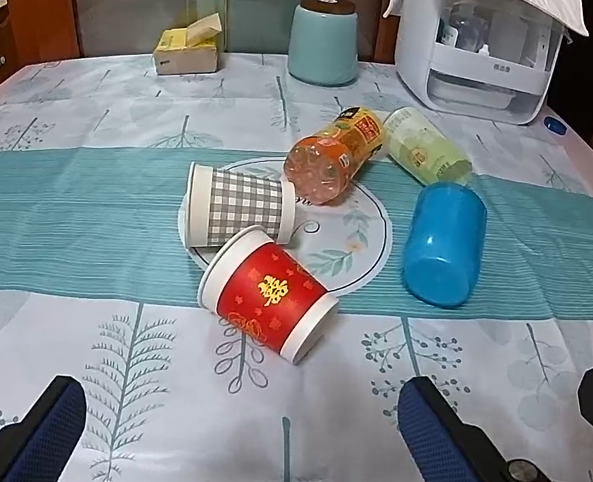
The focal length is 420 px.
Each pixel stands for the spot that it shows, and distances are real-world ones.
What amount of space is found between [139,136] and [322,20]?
1.062 ft

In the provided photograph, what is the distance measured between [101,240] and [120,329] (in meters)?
0.104

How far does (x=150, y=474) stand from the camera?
0.702 feet

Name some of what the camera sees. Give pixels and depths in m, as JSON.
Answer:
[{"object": "teal runner", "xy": [34, 221], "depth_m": 0.359}, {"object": "grey checked paper cup", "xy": [238, 206], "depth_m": 0.321}, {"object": "red paper cup", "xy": [270, 299], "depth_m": 0.259}, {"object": "orange bottle", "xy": [335, 154], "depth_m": 0.386}, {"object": "tissue box", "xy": [186, 50], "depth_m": 0.615}, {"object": "pale green cup", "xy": [425, 147], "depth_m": 0.436}]

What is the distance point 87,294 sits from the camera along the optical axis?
0.306 metres

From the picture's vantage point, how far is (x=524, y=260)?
39.9cm

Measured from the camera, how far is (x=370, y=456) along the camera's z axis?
242 mm

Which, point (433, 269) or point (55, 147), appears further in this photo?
point (55, 147)

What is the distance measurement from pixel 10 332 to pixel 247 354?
0.188 m

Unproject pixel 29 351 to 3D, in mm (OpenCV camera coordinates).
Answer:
(-197, 81, 259)

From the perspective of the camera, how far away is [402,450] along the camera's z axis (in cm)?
24.6

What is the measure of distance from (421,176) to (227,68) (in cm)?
40.2

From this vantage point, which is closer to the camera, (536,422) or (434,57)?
(536,422)

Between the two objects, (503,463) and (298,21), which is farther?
(298,21)

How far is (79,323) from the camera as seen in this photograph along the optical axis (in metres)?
0.285

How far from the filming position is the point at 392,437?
0.253 metres

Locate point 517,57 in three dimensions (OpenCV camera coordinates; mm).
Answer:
(371, -302, 579)

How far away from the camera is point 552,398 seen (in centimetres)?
28.4
